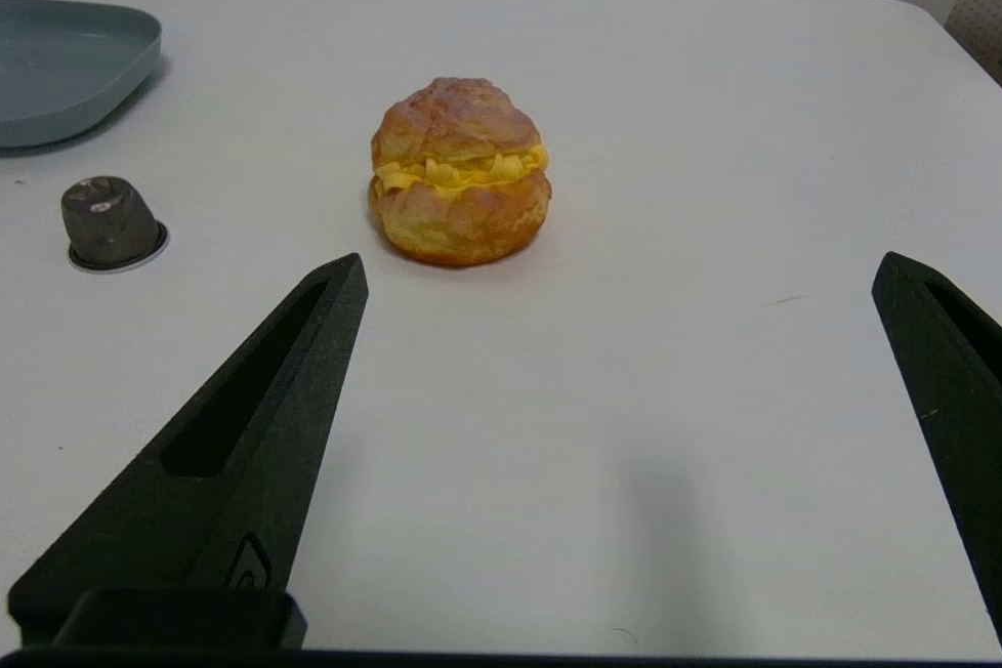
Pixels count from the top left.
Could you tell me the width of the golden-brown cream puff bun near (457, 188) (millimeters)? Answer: Looks like 67 millimeters.
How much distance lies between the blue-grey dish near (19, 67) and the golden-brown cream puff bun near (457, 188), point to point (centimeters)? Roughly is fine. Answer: My estimate is 29 centimeters.
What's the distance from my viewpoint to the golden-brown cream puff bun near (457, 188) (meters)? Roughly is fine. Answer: It's 0.25 meters away.
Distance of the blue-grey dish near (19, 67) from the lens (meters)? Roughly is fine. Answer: Around 0.36 meters.
